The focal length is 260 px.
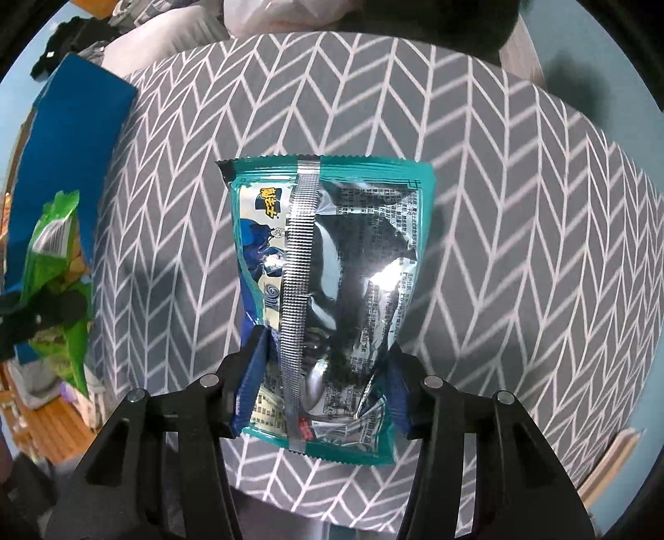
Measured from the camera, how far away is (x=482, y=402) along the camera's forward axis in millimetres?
67

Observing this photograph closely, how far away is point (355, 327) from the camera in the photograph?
0.332ft

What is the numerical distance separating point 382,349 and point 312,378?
0.110 ft

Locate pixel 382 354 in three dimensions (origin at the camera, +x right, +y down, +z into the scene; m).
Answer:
(0.026, 0.036, 0.103)

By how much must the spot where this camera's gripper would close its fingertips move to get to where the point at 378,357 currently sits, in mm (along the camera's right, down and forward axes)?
(23, 1, -26)

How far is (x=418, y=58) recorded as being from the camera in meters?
0.118

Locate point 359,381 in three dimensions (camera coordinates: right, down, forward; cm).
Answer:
(1.7, 5.0, 10.6)

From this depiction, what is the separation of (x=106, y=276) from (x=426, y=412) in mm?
279

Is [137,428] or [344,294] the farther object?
[344,294]

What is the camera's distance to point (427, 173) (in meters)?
0.091

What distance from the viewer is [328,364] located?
10.5 cm

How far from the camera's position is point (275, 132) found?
0.142m

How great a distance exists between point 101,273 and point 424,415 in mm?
290

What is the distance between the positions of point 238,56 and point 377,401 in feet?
0.841

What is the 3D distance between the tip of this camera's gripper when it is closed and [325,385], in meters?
0.027

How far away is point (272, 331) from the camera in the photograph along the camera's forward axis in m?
0.108

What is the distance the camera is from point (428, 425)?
6.3cm

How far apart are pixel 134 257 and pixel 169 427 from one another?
0.173 m

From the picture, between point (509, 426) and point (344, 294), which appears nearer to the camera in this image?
point (509, 426)

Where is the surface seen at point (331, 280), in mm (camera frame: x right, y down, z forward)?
(4, 4, 99)

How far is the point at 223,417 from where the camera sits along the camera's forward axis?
6.4 cm

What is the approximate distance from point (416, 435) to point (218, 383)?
66 mm

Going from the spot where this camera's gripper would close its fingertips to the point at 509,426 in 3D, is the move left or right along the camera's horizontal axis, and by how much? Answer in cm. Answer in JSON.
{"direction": "right", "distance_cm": 5.7}
